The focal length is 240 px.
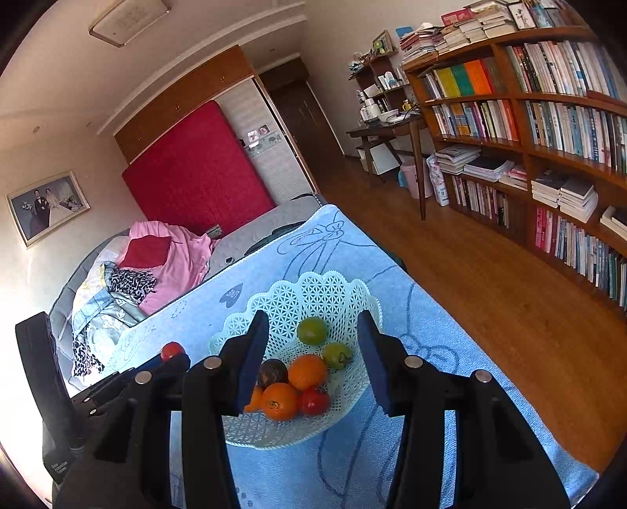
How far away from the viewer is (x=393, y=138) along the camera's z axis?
8.000 feet

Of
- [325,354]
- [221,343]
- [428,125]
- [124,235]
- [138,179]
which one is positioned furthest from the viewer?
[138,179]

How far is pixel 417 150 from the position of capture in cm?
143.4

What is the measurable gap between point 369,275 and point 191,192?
320.0 centimetres

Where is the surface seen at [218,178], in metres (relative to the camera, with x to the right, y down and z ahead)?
(-1.200, -1.019, 2.869)

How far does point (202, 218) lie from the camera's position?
3036 mm

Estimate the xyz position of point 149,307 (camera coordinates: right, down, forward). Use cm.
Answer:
(-91.9, 29.0, 112.8)

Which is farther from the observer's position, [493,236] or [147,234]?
[147,234]

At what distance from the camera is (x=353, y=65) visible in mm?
1917

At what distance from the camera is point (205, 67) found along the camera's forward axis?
242.2cm

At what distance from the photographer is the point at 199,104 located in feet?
8.755

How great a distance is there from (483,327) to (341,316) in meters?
0.898

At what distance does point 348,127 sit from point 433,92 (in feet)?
9.694

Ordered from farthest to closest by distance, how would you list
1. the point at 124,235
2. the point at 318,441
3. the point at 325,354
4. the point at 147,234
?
1. the point at 124,235
2. the point at 147,234
3. the point at 325,354
4. the point at 318,441

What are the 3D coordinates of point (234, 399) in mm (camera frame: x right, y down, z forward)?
(-23, 44, 62)

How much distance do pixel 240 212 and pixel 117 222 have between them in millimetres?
1713

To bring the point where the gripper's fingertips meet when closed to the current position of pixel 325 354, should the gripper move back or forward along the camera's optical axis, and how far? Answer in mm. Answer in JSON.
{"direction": "forward", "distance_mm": 97}

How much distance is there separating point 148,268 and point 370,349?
6.313 feet

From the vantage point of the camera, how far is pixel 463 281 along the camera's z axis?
105.7cm

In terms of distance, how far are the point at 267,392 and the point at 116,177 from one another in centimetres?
384.9

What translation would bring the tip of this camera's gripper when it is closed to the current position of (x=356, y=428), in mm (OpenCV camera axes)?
(39, 112, 38)

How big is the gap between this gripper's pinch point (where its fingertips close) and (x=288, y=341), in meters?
0.186

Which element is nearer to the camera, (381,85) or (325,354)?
(325,354)

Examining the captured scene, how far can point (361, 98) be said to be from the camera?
2135mm

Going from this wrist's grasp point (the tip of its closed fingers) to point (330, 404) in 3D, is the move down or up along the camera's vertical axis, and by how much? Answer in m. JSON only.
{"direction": "down", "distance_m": 0.099}

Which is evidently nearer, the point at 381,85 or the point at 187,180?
the point at 381,85

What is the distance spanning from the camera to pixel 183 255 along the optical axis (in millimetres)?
1814
